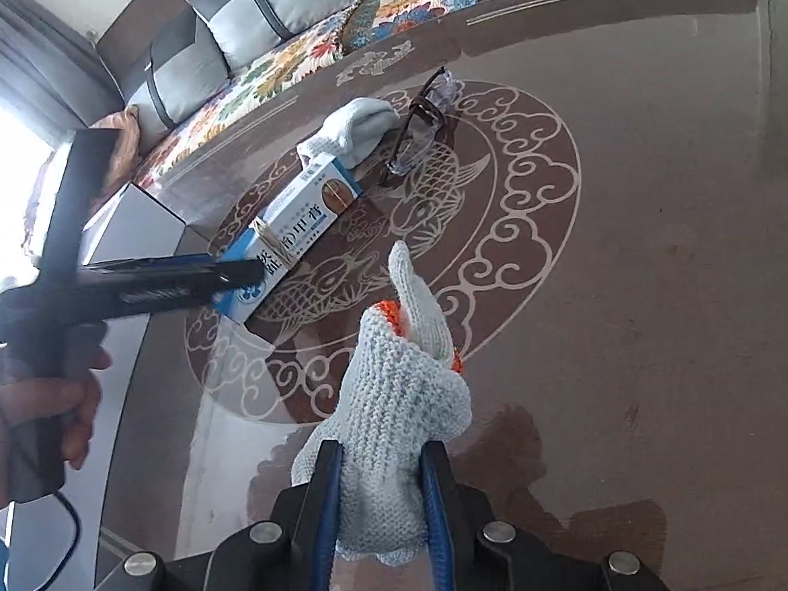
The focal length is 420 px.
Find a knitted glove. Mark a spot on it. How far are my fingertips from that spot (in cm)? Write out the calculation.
Where the fingertips would meet: at (382, 462), depth: about 12.9 cm
Knitted glove: at (403, 395), depth: about 10.9 cm
Ahead = object depth - fingertip depth = 10.9 - 12.9 = -2.0 cm
Right of the fingertips: about 0.6 cm
Down from the fingertips: about -2.4 cm
Distance = sqrt(ahead^2 + right^2 + down^2) = sqrt((-2.0)^2 + 0.6^2 + (-2.4)^2) = 3.2 cm
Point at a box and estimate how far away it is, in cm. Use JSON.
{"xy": [313, 200], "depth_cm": 28.7}
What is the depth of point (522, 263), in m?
0.208
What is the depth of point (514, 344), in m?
0.192
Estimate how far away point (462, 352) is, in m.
0.206
